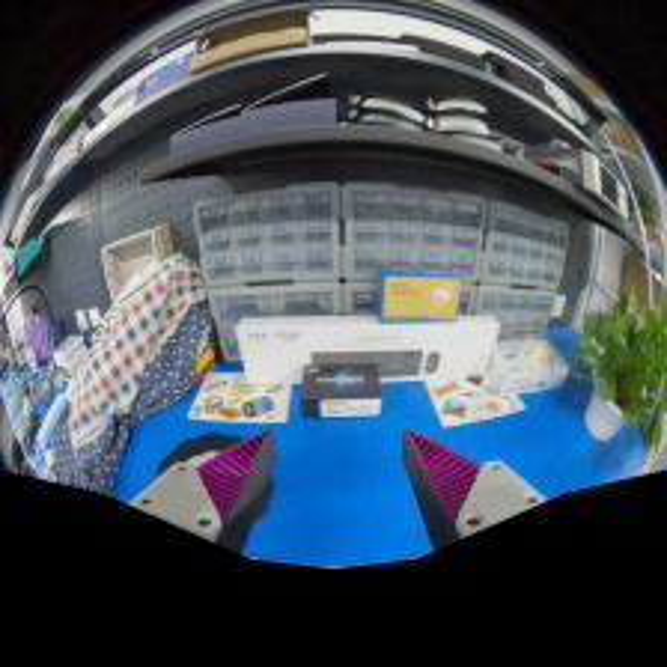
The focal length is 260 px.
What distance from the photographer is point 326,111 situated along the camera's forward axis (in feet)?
0.91

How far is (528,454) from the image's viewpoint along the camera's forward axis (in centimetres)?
33.3

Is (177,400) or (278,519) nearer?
(278,519)

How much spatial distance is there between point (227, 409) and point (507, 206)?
2.326ft

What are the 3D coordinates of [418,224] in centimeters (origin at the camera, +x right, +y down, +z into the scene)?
(15.7, -20.1, 44.0)

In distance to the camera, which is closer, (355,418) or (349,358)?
(355,418)

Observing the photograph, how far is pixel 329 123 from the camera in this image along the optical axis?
0.29 meters

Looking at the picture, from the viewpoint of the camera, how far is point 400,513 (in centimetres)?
29.2

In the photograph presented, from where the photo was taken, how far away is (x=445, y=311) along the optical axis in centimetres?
45.6

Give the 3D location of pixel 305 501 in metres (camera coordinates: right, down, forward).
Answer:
(-0.042, 0.245, 0.318)

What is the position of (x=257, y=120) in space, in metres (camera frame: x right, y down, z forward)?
(-0.117, -0.323, 0.282)

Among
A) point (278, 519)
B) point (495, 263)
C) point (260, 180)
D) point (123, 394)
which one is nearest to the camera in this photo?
point (278, 519)

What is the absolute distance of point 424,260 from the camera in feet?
1.57

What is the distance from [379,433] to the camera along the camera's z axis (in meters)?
0.43

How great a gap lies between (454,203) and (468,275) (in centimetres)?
15.5

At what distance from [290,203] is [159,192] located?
17.98 inches

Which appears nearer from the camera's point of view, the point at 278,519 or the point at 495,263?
the point at 278,519

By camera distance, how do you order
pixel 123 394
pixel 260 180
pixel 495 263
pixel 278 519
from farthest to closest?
pixel 260 180 > pixel 495 263 > pixel 123 394 > pixel 278 519

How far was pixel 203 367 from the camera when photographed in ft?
1.83

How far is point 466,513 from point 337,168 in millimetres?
642

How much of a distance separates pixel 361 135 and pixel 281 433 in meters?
0.47

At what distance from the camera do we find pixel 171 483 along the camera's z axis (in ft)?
0.25

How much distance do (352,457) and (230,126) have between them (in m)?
0.57
